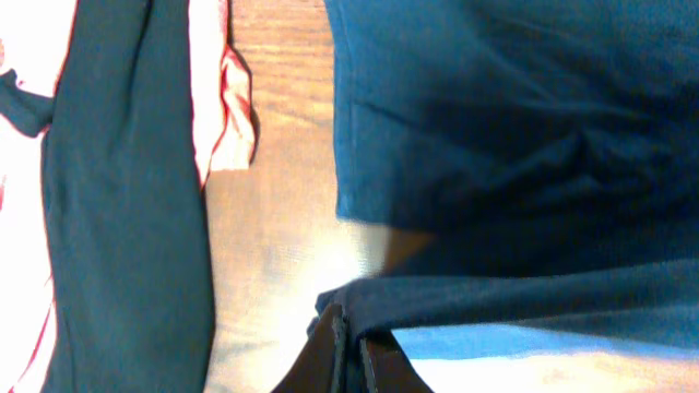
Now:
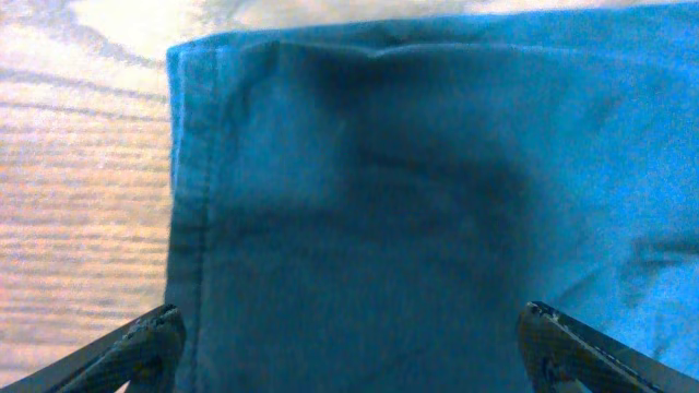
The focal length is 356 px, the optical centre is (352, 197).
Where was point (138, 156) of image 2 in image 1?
out of view
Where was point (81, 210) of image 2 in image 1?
out of view
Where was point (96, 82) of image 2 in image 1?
out of view
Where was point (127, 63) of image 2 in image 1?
out of view
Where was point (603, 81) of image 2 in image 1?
out of view
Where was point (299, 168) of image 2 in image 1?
out of view
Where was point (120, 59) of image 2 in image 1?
out of view
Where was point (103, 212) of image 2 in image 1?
out of view
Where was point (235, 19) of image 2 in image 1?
out of view
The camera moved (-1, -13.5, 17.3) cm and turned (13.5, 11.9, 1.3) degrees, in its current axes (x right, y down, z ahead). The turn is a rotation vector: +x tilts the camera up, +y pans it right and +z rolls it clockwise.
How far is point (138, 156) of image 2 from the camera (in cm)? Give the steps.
In image 1: out of view, so can't triangulate
Estimated depth ≈ 16.1 cm
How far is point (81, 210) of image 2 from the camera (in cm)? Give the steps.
In image 1: out of view, so can't triangulate
Estimated depth ≈ 15.3 cm
